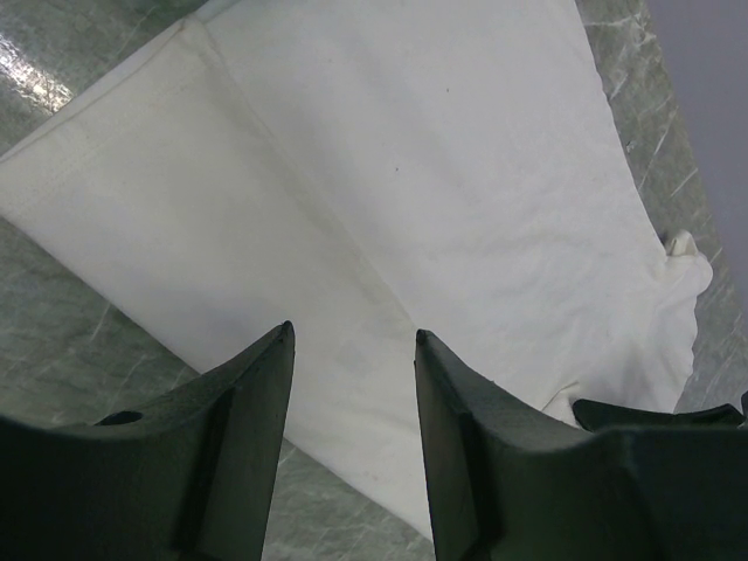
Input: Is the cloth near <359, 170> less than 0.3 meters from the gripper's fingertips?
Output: Yes.
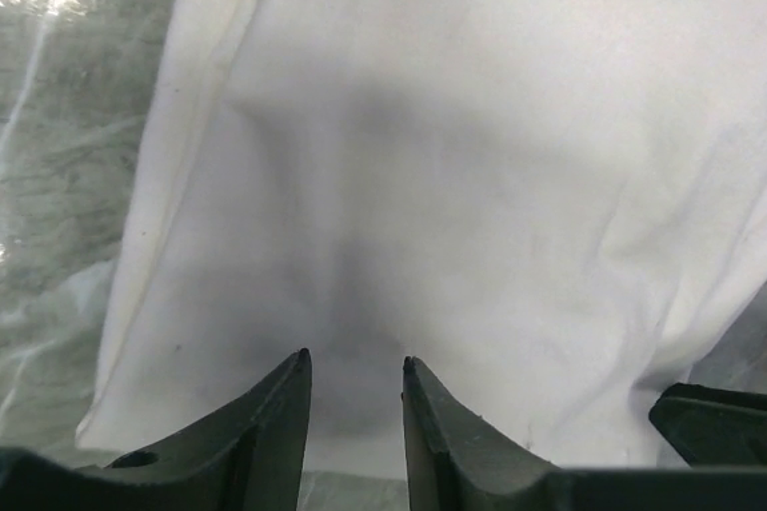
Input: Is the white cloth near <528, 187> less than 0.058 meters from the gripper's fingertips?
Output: No.
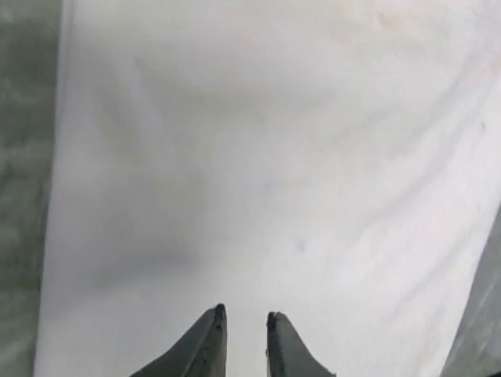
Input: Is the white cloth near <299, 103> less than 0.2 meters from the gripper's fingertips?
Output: Yes.
